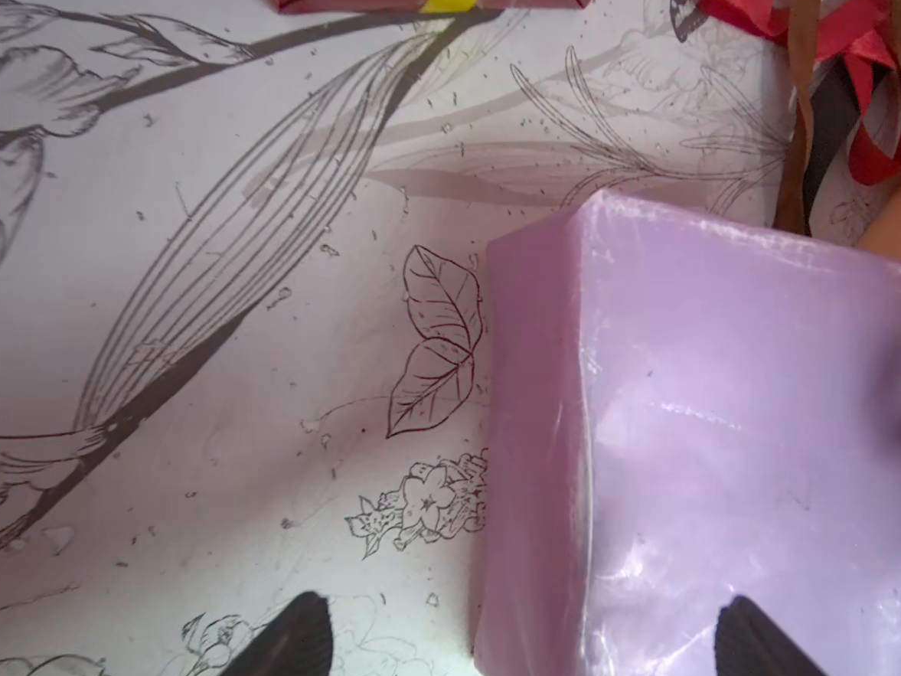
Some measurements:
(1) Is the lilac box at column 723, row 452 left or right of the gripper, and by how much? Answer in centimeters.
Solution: 5.1 cm to the right, roughly.
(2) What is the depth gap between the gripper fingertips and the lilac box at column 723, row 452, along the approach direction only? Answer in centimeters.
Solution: 4.4 cm in the pointing direction.
